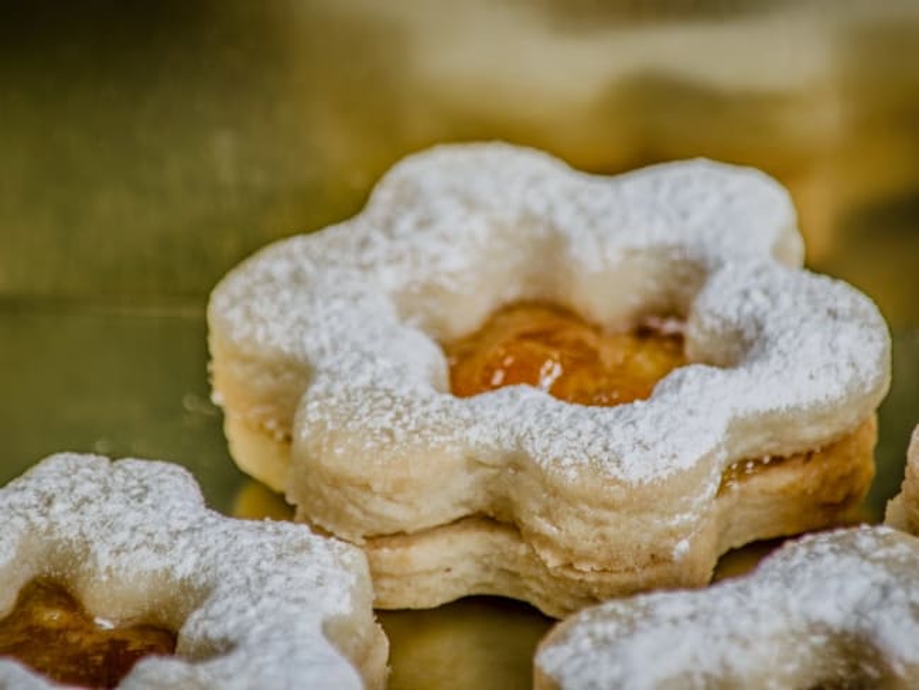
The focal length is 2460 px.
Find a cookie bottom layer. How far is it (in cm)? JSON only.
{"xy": [566, 586], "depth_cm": 16.5}
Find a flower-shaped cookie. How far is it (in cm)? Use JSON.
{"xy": [525, 444], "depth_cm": 16.3}
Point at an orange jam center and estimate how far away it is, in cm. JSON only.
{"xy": [566, 355], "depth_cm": 18.2}
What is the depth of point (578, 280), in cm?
18.4
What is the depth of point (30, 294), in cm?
21.1
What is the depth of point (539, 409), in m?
0.166
